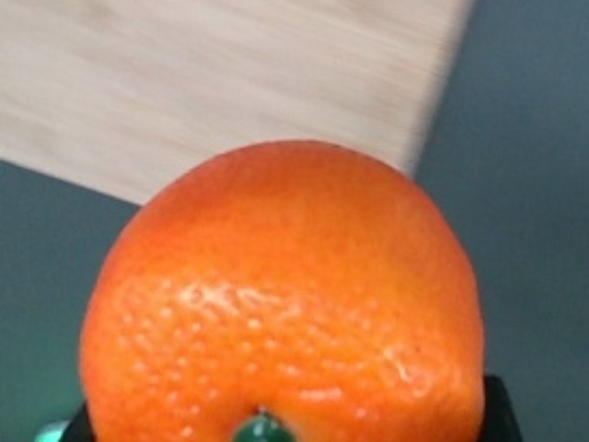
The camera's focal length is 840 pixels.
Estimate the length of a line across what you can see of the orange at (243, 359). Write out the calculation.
True size ≈ 6.3 cm
Opposite edges: (81, 359), (481, 359)
Size in the image = 481 − 81 = 400 px
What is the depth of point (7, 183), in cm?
58.5
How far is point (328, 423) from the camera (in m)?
0.120
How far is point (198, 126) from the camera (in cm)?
53.9
